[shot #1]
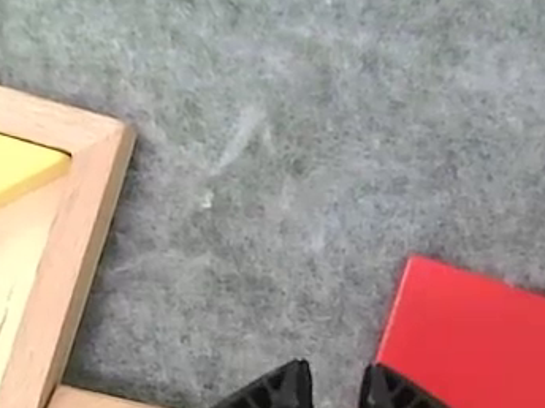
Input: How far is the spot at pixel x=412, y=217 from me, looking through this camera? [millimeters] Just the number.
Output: 171
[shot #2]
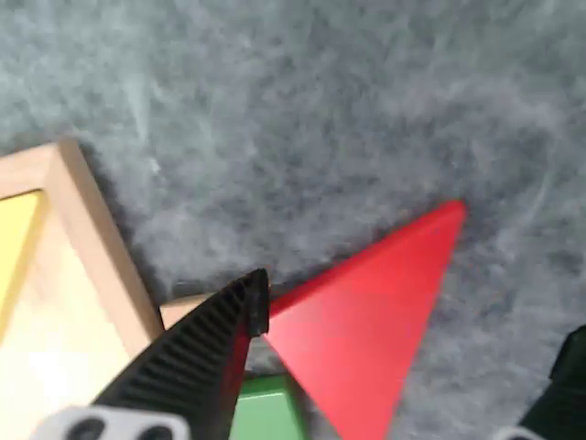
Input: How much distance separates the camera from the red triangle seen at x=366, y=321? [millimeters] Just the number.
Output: 125
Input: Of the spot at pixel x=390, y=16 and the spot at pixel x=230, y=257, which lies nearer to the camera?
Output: spot at pixel x=390, y=16
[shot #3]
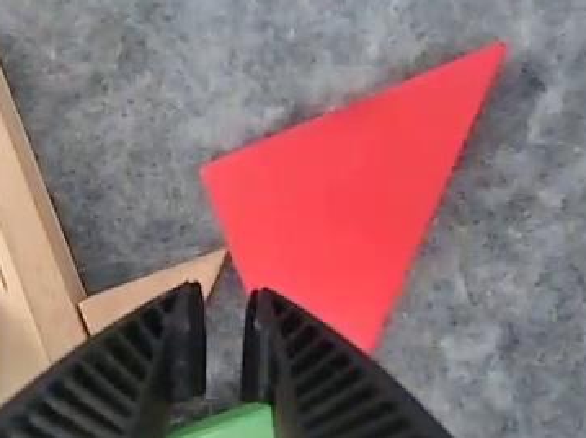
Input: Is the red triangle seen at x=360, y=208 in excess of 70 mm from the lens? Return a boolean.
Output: true
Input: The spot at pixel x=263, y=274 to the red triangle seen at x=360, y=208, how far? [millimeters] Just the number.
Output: 25
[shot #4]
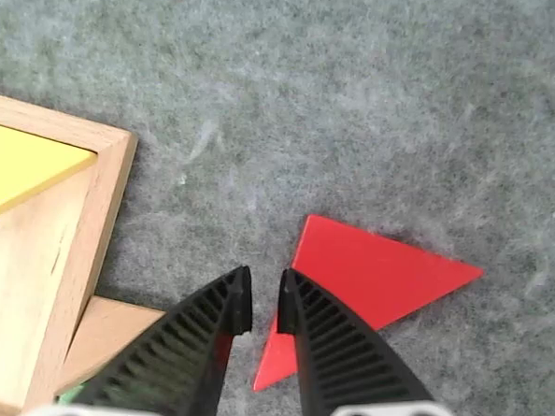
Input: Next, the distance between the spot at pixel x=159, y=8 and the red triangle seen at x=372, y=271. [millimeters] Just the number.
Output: 132
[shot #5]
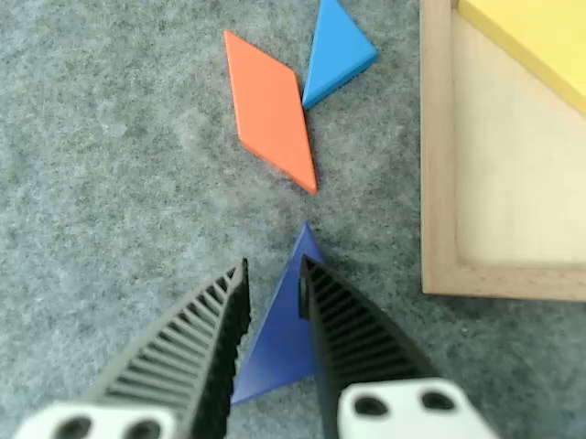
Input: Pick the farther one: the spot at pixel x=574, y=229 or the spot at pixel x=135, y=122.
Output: spot at pixel x=135, y=122
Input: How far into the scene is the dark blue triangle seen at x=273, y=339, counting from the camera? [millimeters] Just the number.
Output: 138
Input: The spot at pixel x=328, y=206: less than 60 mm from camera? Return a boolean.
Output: false
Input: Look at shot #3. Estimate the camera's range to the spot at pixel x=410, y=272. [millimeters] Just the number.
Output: 162
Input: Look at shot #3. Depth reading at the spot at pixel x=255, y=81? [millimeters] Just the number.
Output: 161
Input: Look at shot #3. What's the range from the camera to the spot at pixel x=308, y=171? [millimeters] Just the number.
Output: 156
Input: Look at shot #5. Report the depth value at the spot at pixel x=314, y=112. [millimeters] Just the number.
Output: 162
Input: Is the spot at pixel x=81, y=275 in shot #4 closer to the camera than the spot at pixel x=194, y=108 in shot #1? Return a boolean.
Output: true
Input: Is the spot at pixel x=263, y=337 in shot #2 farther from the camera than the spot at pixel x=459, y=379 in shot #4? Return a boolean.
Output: false
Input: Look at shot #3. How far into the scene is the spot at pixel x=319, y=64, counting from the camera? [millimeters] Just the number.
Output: 160
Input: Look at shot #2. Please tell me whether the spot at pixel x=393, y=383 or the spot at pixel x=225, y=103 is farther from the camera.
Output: spot at pixel x=393, y=383
